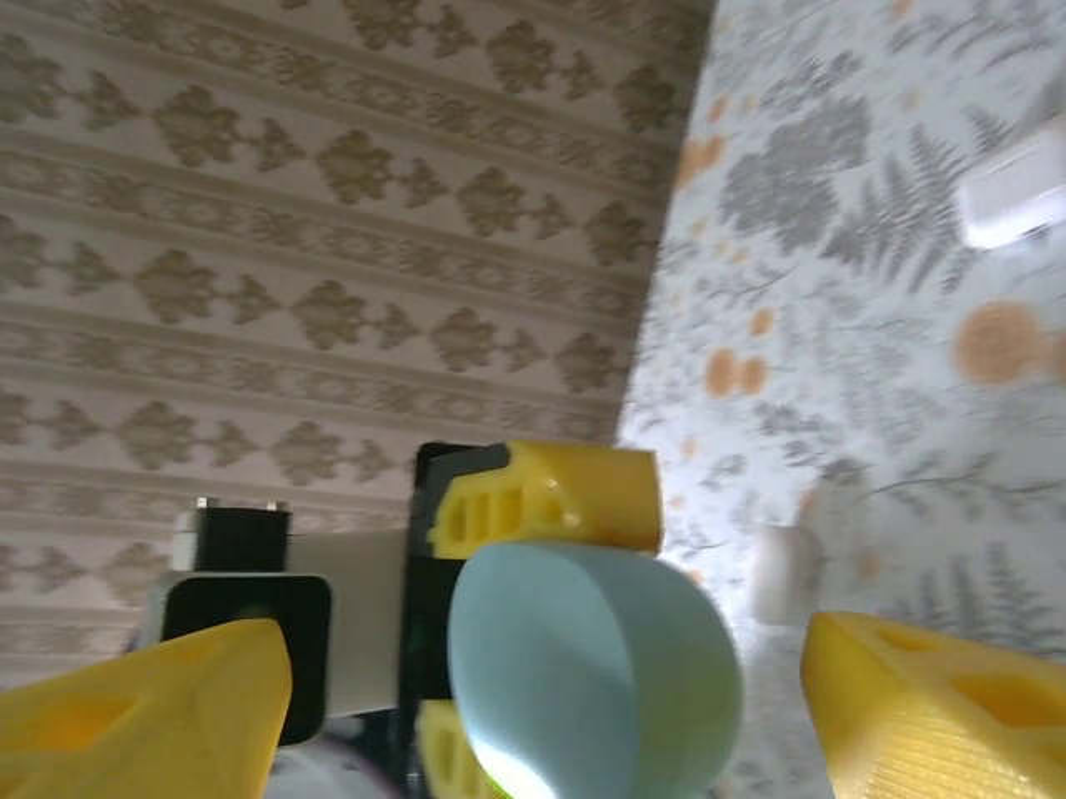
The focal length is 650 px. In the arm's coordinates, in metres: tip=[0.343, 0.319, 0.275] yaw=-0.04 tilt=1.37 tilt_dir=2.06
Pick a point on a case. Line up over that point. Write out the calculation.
Case: pixel (592, 666)
Where the gripper would land: (564, 647)
Error right in the picture ≈ 0.004 m
Error up in the picture ≈ -0.004 m
Picture right, in the arm's axes = (cos(yaw), sin(yaw)) = (cos(-0.04), sin(-0.04)) = (0.999, -0.040)
Picture up, in the arm's axes = (-sin(yaw), cos(yaw)) = (0.040, 0.999)
Move = error right · picture right + error up · picture up = 0.004 · (0.999, -0.040) + (-0.004) · (0.040, 0.999) = (0.004, -0.004) m
Target = tip + move = (0.343, 0.319) + (0.004, -0.004) = (0.347, 0.315) m
Distance to move = √(0.004² + (-0.004)²) = 0.006 m
Lined up already (within 0.02 m)? 0.006 < 0.02, so yes
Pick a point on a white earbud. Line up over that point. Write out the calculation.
White earbud: pixel (780, 575)
Where the gripper would land: (564, 647)
Error right in the picture ≈ -0.213 m (measured parallel to the ground, though from here the point appears right of the landing spot)
Error up in the picture ≈ 0.099 m
Picture right, in the arm's axes = (cos(yaw), sin(yaw)) = (cos(-0.04), sin(-0.04)) = (0.999, -0.040)
Picture up, in the arm's axes = (-sin(yaw), cos(yaw)) = (0.040, 0.999)
Move = error right · picture right + error up · picture up = -0.213 · (0.999, -0.040) + 0.099 · (0.040, 0.999) = (-0.209, 0.107) m
Target = tip + move = (0.343, 0.319) + (-0.209, 0.107) = (0.134, 0.426) m
Distance to move = √((-0.209)² + 0.107²) = 0.235 m
Lined up already (within 0.02 m)? 0.235 ≥ 0.02, so no
